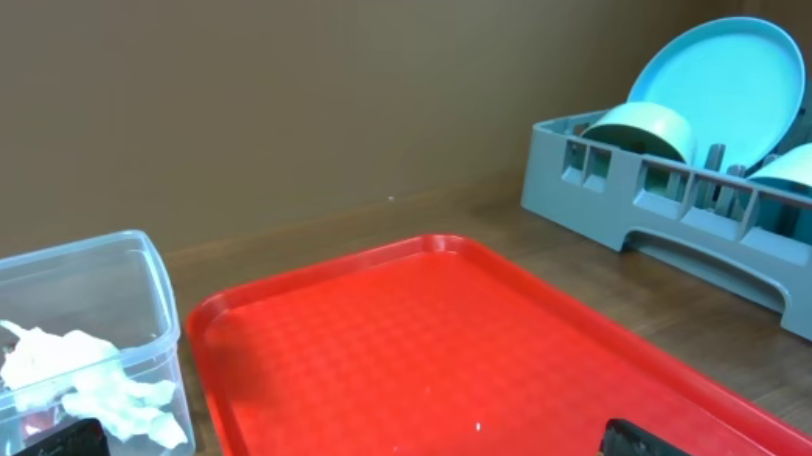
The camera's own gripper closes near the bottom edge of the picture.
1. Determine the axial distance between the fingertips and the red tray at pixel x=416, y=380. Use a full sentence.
The fingertips would draw even with the red tray after a forward move of 8.8 in.
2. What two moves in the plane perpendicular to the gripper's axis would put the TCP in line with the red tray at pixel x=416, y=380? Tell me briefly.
Move 1.7 in to the right and 6.5 in down.
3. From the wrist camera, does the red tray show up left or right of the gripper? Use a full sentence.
To reach the red tray, the hand has to go right.
